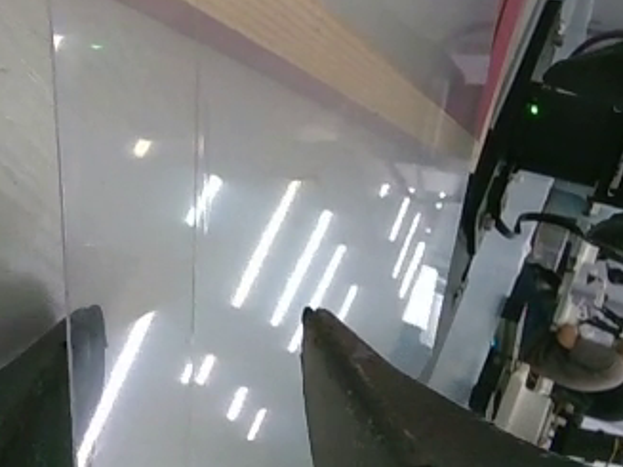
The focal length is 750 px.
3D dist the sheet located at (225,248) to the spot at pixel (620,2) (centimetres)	78.2
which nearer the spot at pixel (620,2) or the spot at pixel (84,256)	spot at pixel (84,256)
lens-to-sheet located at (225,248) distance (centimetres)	21.2
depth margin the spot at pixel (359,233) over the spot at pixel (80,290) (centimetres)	17.4
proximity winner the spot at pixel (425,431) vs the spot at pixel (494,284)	spot at pixel (425,431)
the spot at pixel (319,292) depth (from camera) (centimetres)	30.1
